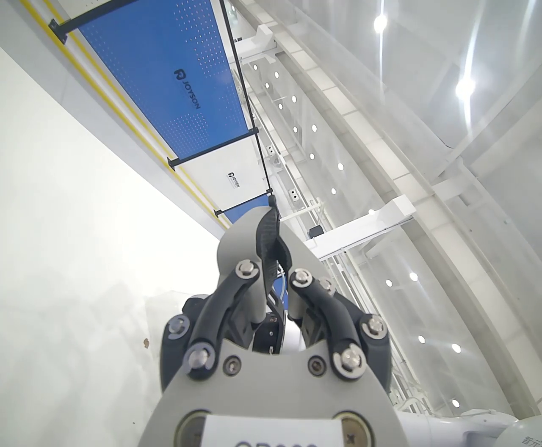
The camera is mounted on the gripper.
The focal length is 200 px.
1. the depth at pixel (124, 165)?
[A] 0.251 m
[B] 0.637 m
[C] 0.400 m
[C]
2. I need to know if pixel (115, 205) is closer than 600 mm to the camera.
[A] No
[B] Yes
[B]
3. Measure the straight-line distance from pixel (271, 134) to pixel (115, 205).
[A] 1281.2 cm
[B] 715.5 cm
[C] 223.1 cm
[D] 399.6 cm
[B]
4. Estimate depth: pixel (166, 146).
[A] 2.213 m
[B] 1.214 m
[A]
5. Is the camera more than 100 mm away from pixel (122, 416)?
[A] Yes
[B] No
[A]
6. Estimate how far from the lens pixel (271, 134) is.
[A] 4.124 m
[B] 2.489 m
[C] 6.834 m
[C]
